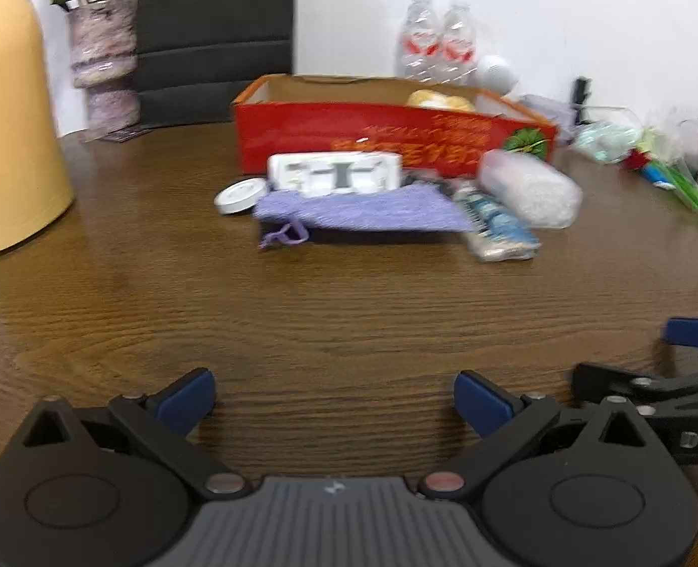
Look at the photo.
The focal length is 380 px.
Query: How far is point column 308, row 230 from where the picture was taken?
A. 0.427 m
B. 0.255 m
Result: B
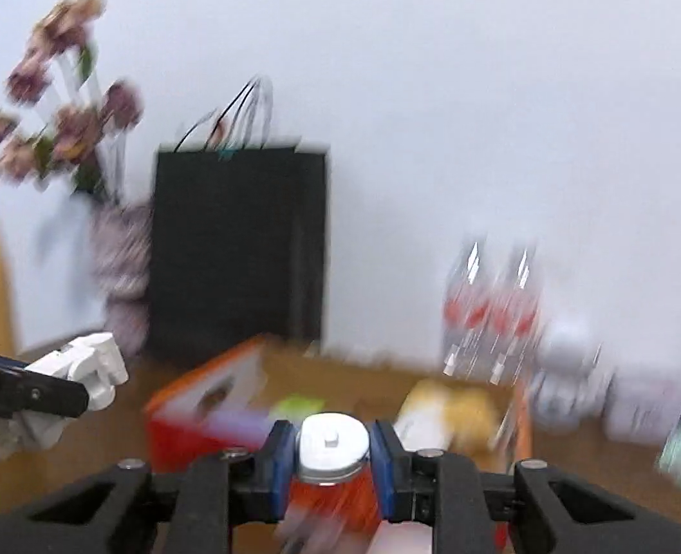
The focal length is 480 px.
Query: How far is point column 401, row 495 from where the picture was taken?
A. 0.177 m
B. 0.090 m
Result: B
